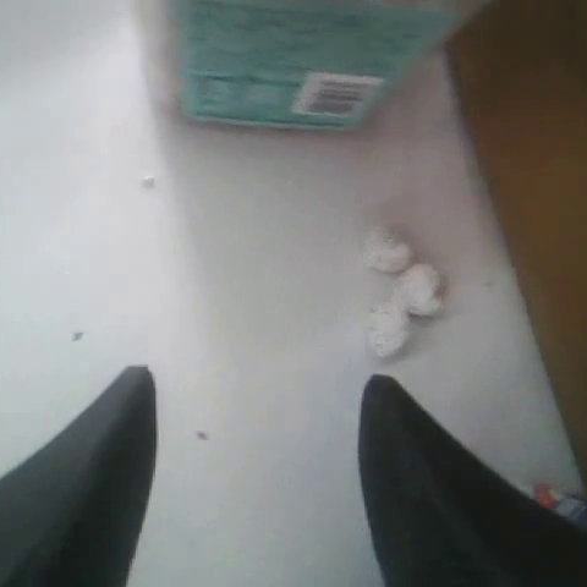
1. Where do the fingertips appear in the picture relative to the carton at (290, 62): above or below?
The fingertips appear below the carton at (290, 62) in the picture.
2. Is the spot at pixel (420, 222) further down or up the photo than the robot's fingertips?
In the photo, the spot at pixel (420, 222) appears further up.
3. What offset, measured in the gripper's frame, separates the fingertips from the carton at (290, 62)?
Roughly 9 millimetres to the right, 66 millimetres up and 75 millimetres forward.
